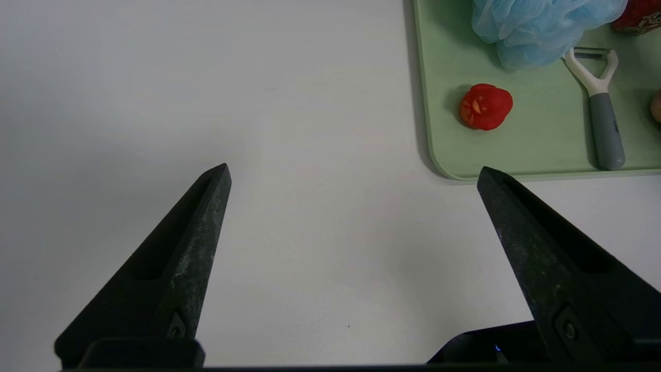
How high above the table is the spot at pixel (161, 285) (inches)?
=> 8.3 inches.
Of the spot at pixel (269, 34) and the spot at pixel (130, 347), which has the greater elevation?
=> The spot at pixel (130, 347).
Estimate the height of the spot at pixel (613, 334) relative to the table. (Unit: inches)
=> 9.3 inches.
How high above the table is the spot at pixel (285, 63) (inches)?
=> 0.0 inches.
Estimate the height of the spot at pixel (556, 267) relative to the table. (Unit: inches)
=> 8.7 inches.
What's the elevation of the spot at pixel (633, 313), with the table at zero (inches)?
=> 9.3 inches.
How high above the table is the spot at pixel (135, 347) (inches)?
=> 8.8 inches.
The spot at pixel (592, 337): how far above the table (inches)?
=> 9.0 inches.
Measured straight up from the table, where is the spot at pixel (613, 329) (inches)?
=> 9.3 inches.
